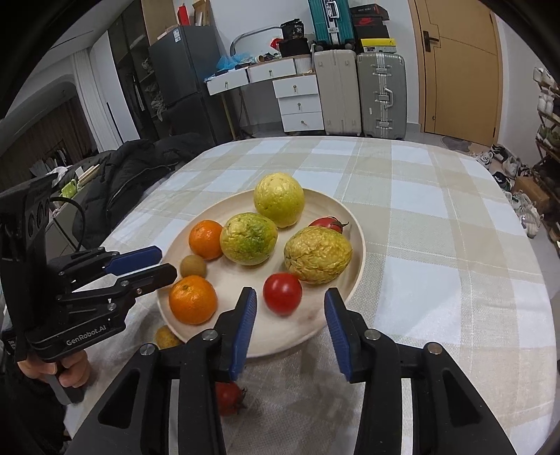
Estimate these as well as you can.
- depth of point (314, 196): 22.8 cm.
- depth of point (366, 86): 117.5 cm.
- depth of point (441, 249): 17.3 cm.
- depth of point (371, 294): 16.0 cm.
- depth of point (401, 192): 24.5 cm.
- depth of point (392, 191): 24.9 cm.
